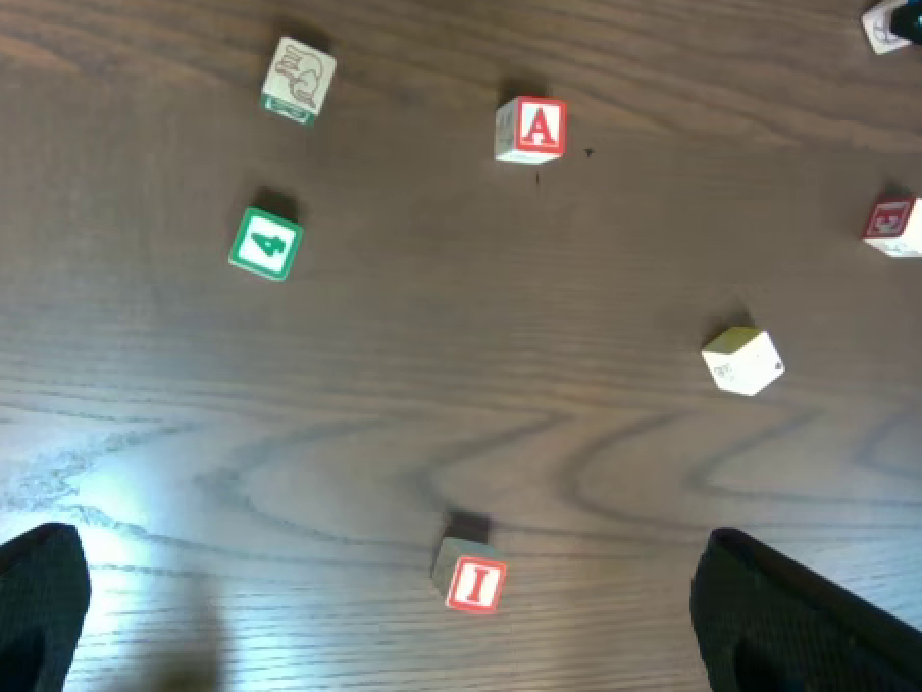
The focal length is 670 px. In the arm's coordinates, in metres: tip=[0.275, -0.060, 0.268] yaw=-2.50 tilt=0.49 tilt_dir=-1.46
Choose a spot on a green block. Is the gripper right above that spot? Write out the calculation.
Green block: pixel (268, 239)
Where the gripper would land: (252, 366)
Error right in the picture ~ 0.005 m
Error up in the picture ~ 0.066 m
Picture right, in the arm's axes = (cos(yaw), sin(yaw)) = (cos(-2.50), sin(-2.50)) = (-0.801, -0.598)
Picture up, in the arm's axes = (-sin(yaw), cos(yaw)) = (0.598, -0.801)
Move = error right * picture right + error up * picture up = 0.005 * (-0.801, -0.598) + 0.066 * (0.598, -0.801) = (0.035, -0.056) m
Goal = tip + move = (0.275, -0.060) + (0.035, -0.056) = (0.310, -0.116) m
Length of the move = sqrt(0.035**2 + (-0.056)**2) = 0.066 m
Lined up (within 0.02 m)? 0.066 >= 0.02, so no
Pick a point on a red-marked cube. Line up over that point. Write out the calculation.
Red-marked cube: pixel (468, 566)
Where the gripper would land: (252, 366)
Error right in the picture ~ 0.116 m
Error up in the picture ~ -0.112 m
Picture right, in the arm's axes = (cos(yaw), sin(yaw)) = (cos(-2.50), sin(-2.50)) = (-0.801, -0.598)
Picture up, in the arm's axes = (-sin(yaw), cos(yaw)) = (0.598, -0.801)
Move = error right * picture right + error up * picture up = 0.116 * (-0.801, -0.598) + (-0.112) * (0.598, -0.801) = (-0.160, 0.020) m
Goal = tip + move = (0.275, -0.060) + (-0.160, 0.020) = (0.115, -0.040) m
Length of the move = sqrt((-0.160)**2 + 0.020**2) = 0.161 m
Already lined up (within 0.02 m)? 0.161 >= 0.02, so no
